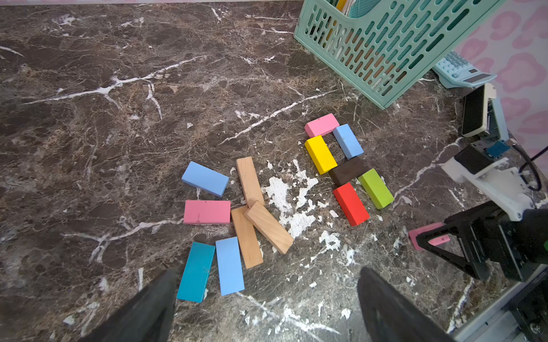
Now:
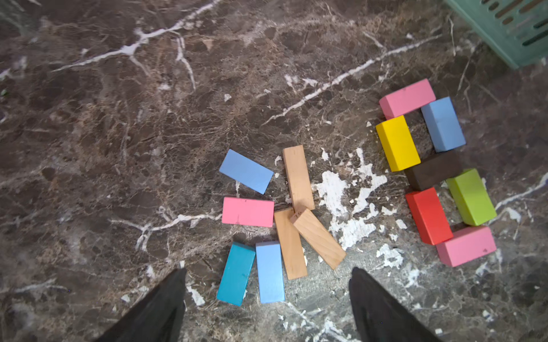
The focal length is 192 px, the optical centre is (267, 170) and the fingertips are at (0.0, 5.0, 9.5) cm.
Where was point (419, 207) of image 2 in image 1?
[343, 197]
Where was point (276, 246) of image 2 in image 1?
[233, 238]
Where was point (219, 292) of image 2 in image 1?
[179, 294]
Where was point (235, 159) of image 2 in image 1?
[195, 168]
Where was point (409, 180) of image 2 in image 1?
[333, 180]
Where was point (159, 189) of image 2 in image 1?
[122, 200]
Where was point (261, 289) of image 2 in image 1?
[221, 285]
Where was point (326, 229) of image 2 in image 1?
[275, 220]
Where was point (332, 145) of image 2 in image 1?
[275, 158]
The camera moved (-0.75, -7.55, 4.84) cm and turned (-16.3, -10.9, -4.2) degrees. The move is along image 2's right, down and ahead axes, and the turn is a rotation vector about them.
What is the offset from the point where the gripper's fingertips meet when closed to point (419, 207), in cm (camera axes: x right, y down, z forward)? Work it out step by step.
Match in image 1: (343, 197)
Lens distortion: small
With the camera's turn undone = (343, 197) rotated by (16.3, 10.9, 4.2) degrees = (389, 149)
Parallax in y = 149 − 207 = -58 px
Pixels from centre = 149 − 170 = -21 px
Depth = (focal length × move down − pixels from centre × move ahead) / parallax = (192 × (-7.55) − (-21) × 4.84) / (-58) = (-1449.6 − (-101.64)) / (-58) = -1347.96 / (-58) = 23.2 cm
Right of the camera ≈ 18.4 cm
Down from the camera ≈ 4.3 cm
Offset = (right, down, depth) − fingertips = (18.4, 4.3, 23.2) − (0.0, 5.0, 9.5) = (18.4, -0.7, 13.7) cm
Between the fingers? no
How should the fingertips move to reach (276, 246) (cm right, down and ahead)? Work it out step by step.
Match in image 1: (233, 238)
Lens distortion: small
With the camera's turn undone = (233, 238) rotated by (16.3, 10.9, 4.2) degrees = (268, 179)
Parallax in y = 179 − 246 = -67 px
Pixels from centre = 179 − 170 = 9 px
Depth = (focal length × move down − pixels from centre × move ahead) / parallax = (192 × (-7.55) − 9 × 4.84) / (-67) = (-1449.6 − 43.56) / (-67) = -1493.16 / (-67) = 22.3 cm
Right of the camera ≈ 1.0 cm
Down from the camera ≈ 8.3 cm
Offset = (right, down, depth) − fingertips = (1.0, 8.3, 22.3) − (0.0, 5.0, 9.5) = (1.0, 3.3, 12.8) cm
Between the fingers? no
